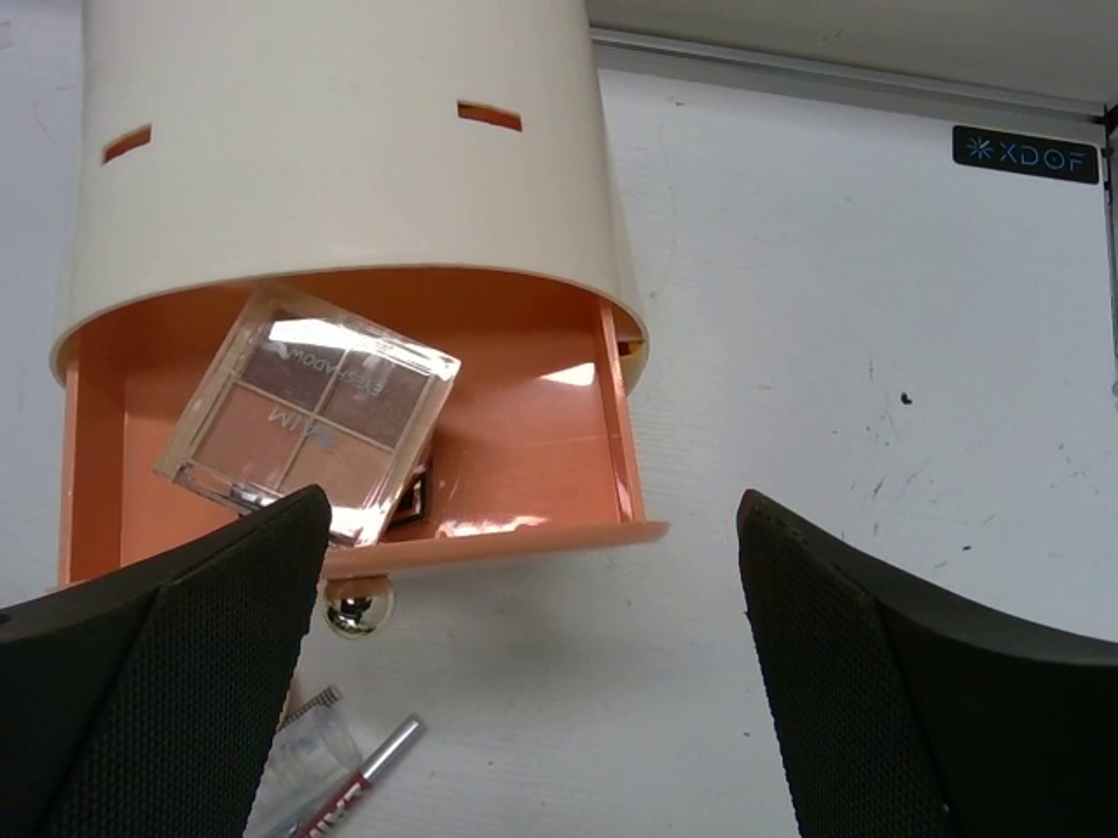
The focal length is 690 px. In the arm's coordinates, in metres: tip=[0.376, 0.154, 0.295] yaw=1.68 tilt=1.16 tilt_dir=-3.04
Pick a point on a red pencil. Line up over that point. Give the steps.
Red pencil: at (358, 784)
Where the gripper would land: (534, 533)
Offset right in the image ≈ -0.099 m
Offset up in the image ≈ -0.115 m
Image right, in the arm's axes = (cos(yaw), sin(yaw)) = (cos(1.68), sin(1.68)) = (-0.109, 0.994)
Image up, in the arm's axes = (-sin(yaw), cos(yaw)) = (-0.994, -0.109)
Move = offset right × image right + offset up × image up = -0.099 × (-0.109, 0.994) + (-0.115) × (-0.994, -0.109) = (0.125, -0.086) m
New position = tip + move = (0.376, 0.154) + (0.125, -0.086) = (0.501, 0.068) m
Distance to move = √(0.125² + (-0.086)²) = 0.152 m
Lined up before the move (within 0.02 m)? 0.152 ≥ 0.02, so no
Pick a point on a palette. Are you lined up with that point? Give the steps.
Palette: at (311, 393)
Where the gripper would land: (534, 533)
Offset right in the image ≈ -0.068 m
Offset up in the image ≈ 0.041 m
Image right, in the arm's axes = (cos(yaw), sin(yaw)) = (cos(1.68), sin(1.68)) = (-0.109, 0.994)
Image up, in the arm's axes = (-sin(yaw), cos(yaw)) = (-0.994, -0.109)
Move = offset right × image right + offset up × image up = -0.068 × (-0.109, 0.994) + 0.041 × (-0.994, -0.109) = (-0.033, -0.072) m
New position = tip + move = (0.376, 0.154) + (-0.033, -0.072) = (0.343, 0.082) m
Distance to move = √((-0.033)² + (-0.072)²) = 0.079 m
Lined up (within 0.02 m)? 0.079 ≥ 0.02, so no
